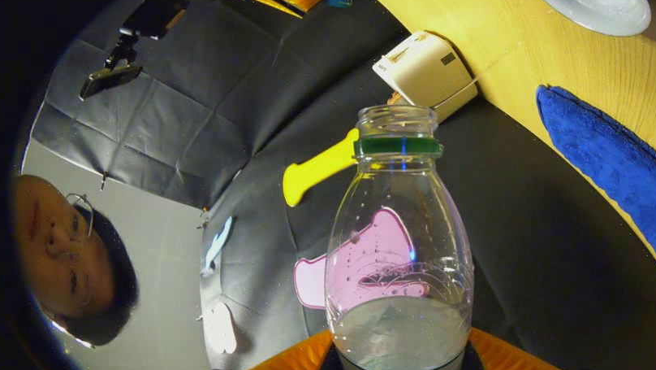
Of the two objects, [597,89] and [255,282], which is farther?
[255,282]

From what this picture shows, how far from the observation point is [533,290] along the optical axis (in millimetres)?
248

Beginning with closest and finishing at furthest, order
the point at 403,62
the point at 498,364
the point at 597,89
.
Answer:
the point at 498,364
the point at 597,89
the point at 403,62

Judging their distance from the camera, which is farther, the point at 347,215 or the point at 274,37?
the point at 274,37

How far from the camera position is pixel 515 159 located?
371 mm

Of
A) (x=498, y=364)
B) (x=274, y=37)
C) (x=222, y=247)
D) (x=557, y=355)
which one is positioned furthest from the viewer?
(x=222, y=247)

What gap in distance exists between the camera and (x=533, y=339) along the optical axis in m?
0.208

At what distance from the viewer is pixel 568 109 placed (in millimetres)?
197

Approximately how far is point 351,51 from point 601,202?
70.4cm

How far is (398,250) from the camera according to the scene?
0.086m

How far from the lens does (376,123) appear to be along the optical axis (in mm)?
99

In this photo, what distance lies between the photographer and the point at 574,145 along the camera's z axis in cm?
24.8

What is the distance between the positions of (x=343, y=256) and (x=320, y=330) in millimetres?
458

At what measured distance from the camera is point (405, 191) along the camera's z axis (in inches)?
3.56

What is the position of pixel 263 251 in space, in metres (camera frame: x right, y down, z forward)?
(-0.187, 0.200, 0.697)

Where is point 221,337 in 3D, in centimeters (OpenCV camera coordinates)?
(-41.5, 55.4, 70.7)

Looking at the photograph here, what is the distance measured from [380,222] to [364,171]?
24 millimetres

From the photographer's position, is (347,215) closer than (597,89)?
Yes

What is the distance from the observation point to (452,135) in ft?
1.606

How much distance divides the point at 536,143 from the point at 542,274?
0.883 feet

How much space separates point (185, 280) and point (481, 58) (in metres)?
1.546

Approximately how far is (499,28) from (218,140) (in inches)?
34.43

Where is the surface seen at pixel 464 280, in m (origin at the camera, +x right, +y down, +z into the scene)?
(0.052, 0.043, 0.086)
